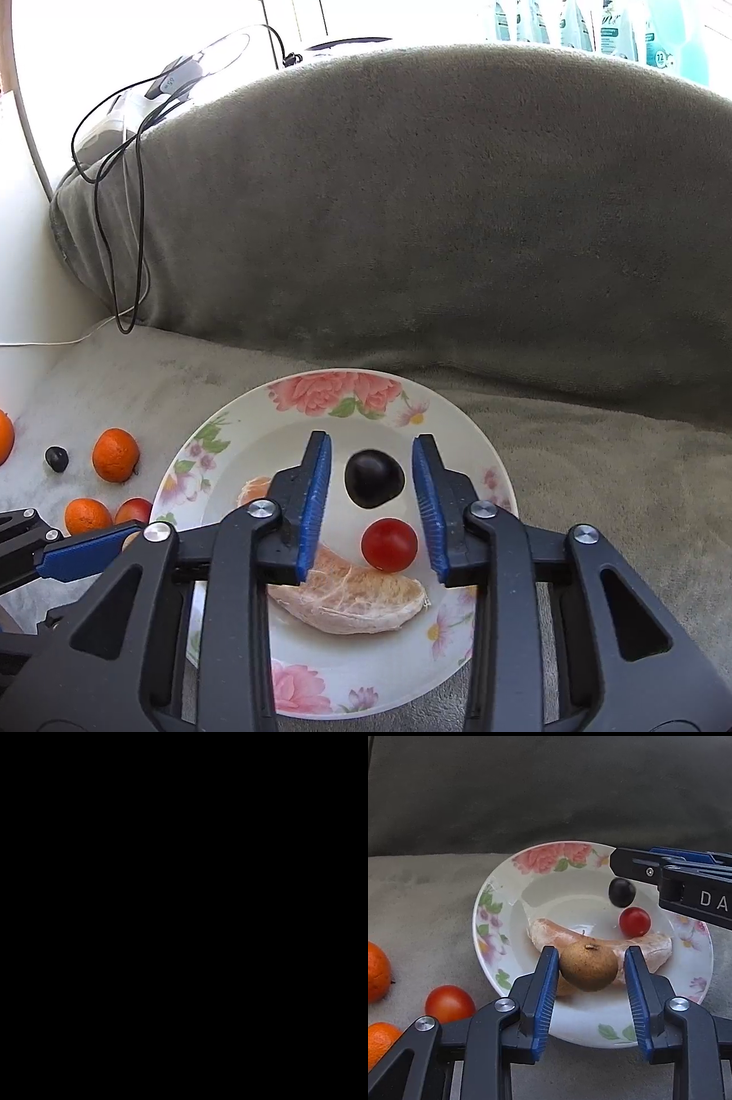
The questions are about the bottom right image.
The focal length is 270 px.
| the peeled citrus segment at (653, 948) distance from viewpoint | 179 mm. |
| camera depth of the cherry tomato at (634, 922) | 202 mm. |
| estimated depth of the brown round fruit at (588, 964) | 116 mm. |
| far object the floral white plate at (492, 935) vs the sofa backrest at (509, 759) | The sofa backrest. |
